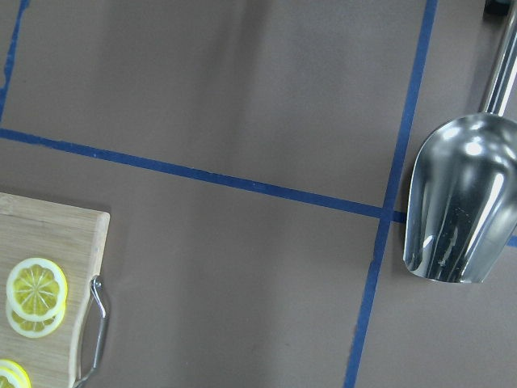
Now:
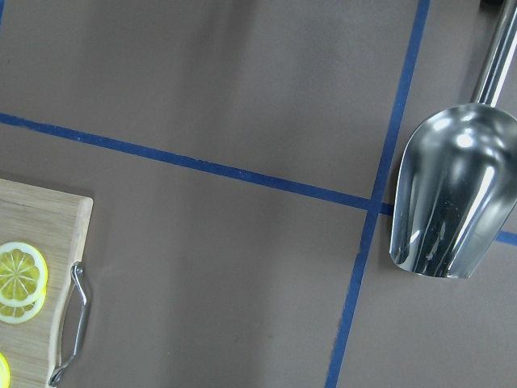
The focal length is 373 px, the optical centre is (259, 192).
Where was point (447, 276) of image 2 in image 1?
[461, 281]
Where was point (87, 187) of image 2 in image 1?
[104, 203]
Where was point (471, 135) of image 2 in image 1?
[479, 143]
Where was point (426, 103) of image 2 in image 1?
[433, 112]
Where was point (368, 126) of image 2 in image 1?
[378, 136]
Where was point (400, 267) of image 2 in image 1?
[413, 273]
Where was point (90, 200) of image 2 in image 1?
[107, 214]
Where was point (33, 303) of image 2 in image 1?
[53, 317]
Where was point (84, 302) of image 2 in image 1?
[103, 315]
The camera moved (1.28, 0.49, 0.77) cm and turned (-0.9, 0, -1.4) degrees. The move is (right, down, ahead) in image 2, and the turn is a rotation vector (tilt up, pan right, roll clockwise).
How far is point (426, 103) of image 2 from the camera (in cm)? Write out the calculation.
Match in image 1: (433, 112)
Lens distortion: small
Without the rotation = (433, 112) rotated by (0.9, 0, 1.4) degrees = (436, 110)
Parallax in x = 436 - 426 = 10 px
Pixels from centre = 436 - 259 = 177 px
Depth = (focal length * move right - pixels from centre * move ahead) / parallax = (373 * 1.28 - 177 * 0.77) / 10 = (477.44 - 136.29) / 10 = 341.15 / 10 = 34.1 cm
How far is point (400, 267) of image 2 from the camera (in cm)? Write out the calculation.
Match in image 1: (413, 273)
Lens distortion: small
Without the rotation = (413, 273) rotated by (0.9, 0, 1.4) degrees = (411, 271)
Parallax in x = 411 - 400 = 11 px
Pixels from centre = 411 - 259 = 152 px
Depth = (focal length * move right - pixels from centre * move ahead) / parallax = (373 * 1.28 - 152 * 0.77) / 11 = (477.44 - 117.04) / 11 = 360.4 / 11 = 32.8 cm
